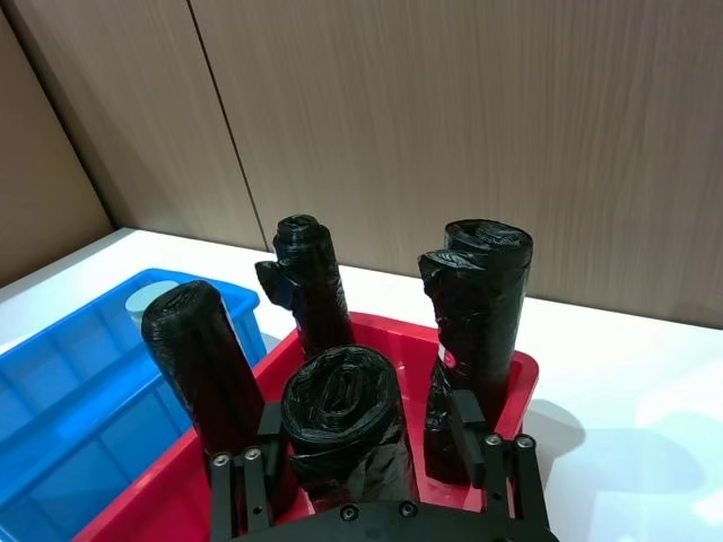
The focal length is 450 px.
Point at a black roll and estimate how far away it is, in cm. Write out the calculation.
Location: (342, 412)
Edges: (291, 439), (404, 418)
Size in pixels = √((404 − 291)² + (439 − 418)²) = 115 px
Actual size ≈ 4.0 cm
Distance = focal length × actual size / size in pixels = 450 × 4.0 / 115 = 15.7 cm
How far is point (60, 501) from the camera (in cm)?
28.4
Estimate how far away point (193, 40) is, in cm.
51.3
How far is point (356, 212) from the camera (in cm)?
52.3
